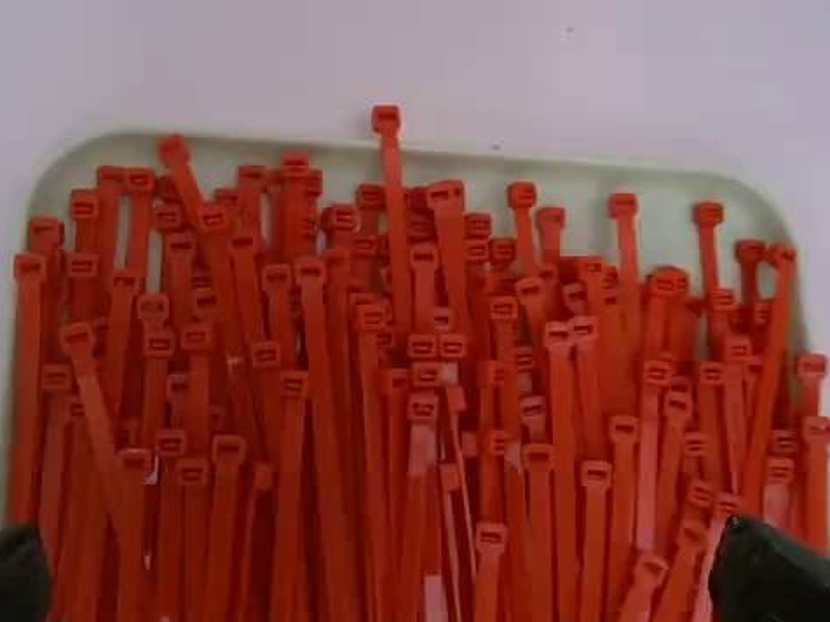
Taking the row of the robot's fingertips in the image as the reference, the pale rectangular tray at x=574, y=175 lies above it.
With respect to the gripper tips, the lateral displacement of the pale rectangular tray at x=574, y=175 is 0.069 metres to the right.
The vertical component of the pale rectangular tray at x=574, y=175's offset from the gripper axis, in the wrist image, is 0.010 metres up.
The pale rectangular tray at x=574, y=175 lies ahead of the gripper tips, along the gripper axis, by 0.170 metres.
